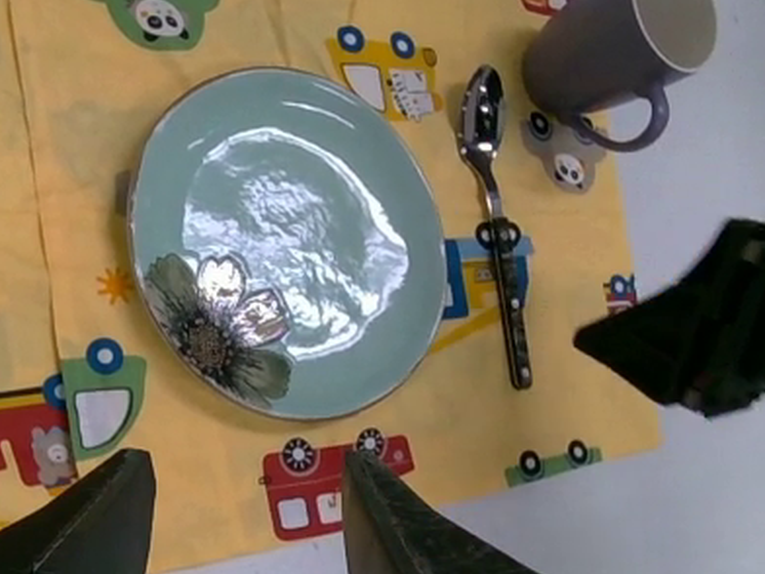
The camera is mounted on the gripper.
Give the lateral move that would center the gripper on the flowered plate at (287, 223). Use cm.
1.5cm right
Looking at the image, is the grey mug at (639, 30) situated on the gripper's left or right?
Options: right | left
right
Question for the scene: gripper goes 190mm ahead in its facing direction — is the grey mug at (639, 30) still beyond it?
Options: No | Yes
Yes
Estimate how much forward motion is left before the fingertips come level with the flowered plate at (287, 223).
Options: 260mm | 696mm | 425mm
260mm
